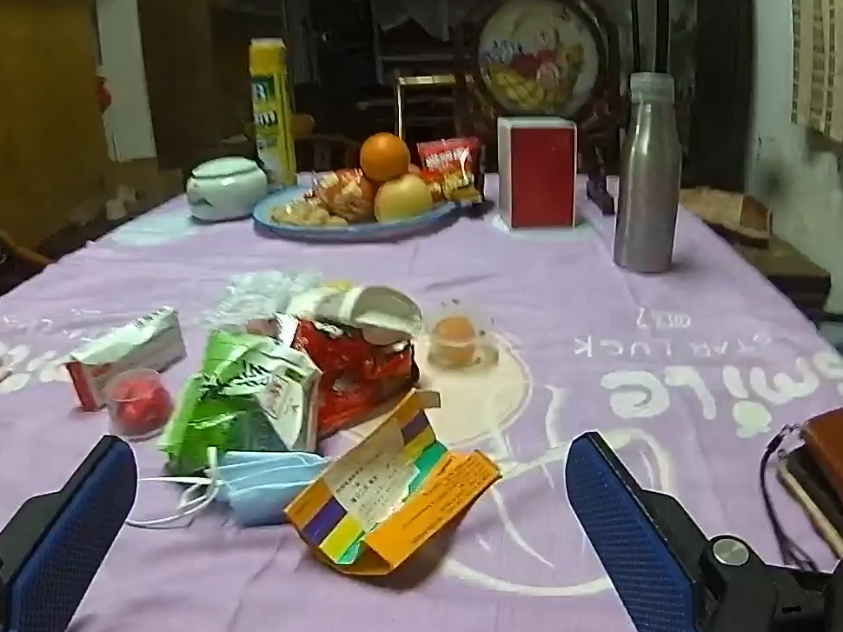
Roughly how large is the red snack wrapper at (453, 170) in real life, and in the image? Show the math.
True size ≈ 8.1 cm
Edges: (422, 172), (478, 170)
Apparent size = √((478 - 422)² + (172 - 170)²) = 56 px
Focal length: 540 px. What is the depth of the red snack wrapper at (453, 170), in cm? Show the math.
Distance = focal length × true size / apparent size = 540 × 8.1 / 56 = 78.1 cm
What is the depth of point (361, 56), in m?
5.11
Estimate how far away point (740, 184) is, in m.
1.51
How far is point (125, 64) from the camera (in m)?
2.44
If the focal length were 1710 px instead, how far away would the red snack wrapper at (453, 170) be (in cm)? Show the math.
Distance = focal length × true size / apparent size = 1710 × 8.1 / 56 = 247.3 cm
